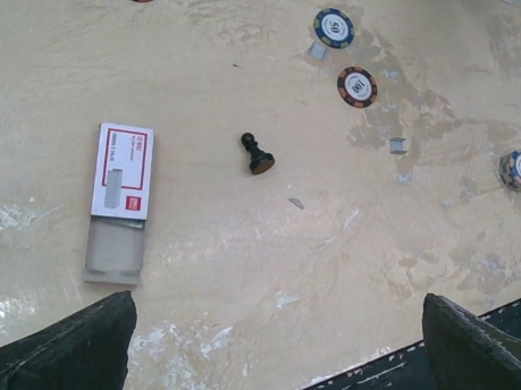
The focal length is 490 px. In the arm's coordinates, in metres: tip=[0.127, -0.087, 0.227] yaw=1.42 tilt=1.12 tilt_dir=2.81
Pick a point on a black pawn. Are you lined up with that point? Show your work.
Black pawn: pixel (262, 159)
Spot straight below the gripper: (182, 327)
Offset right in the picture ≈ 0.049 m
Offset up in the picture ≈ 0.128 m
Picture right, in the arm's axes = (cos(yaw), sin(yaw)) = (cos(1.42), sin(1.42)) = (0.150, 0.989)
Picture up, in the arm's axes = (-sin(yaw), cos(yaw)) = (-0.989, 0.150)
Move = offset right · picture right + offset up · picture up = 0.049 · (0.150, 0.989) + 0.128 · (-0.989, 0.150) = (-0.119, 0.068) m
New position = tip + move = (0.127, -0.087) + (-0.119, 0.068) = (0.008, -0.019) m
Length of the move = √((-0.119)² + 0.068²) = 0.137 m
Lined up (within 0.02 m)? 0.137 ≥ 0.02, so no
